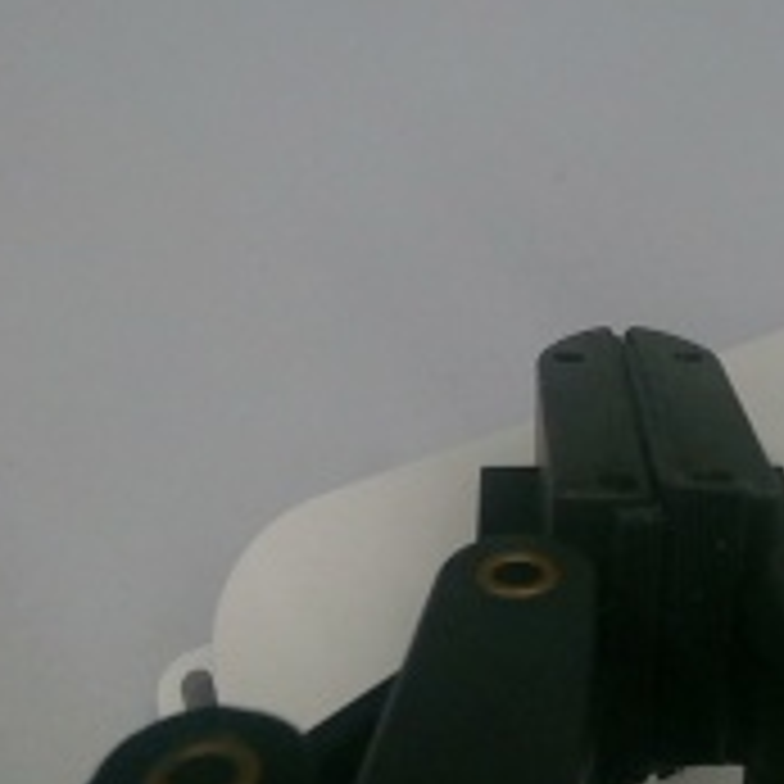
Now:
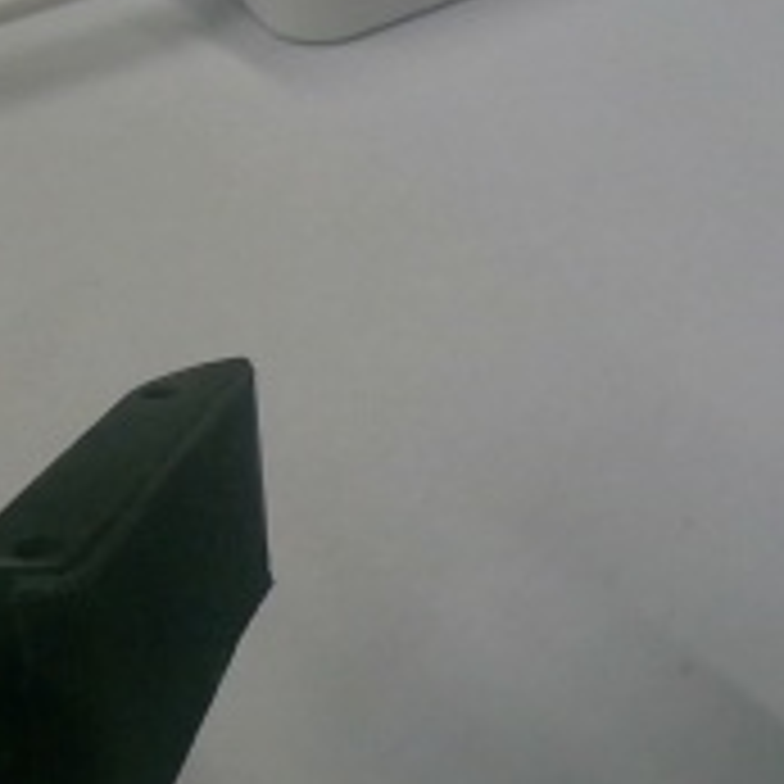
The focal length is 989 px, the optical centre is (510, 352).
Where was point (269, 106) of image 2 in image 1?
out of view
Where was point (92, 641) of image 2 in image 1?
on the gripper
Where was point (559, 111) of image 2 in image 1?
out of view
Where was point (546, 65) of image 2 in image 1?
out of view
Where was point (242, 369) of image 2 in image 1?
on the gripper
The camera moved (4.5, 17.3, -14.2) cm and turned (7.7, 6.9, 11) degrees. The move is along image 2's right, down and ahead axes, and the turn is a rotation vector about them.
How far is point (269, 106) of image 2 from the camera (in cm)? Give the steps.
In image 1: out of view, so can't triangulate
Depth by eye ≈ 21.7 cm
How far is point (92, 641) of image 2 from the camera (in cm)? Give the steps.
In image 1: it moves with the camera, so can't triangulate
Depth by eye ≈ 6.4 cm
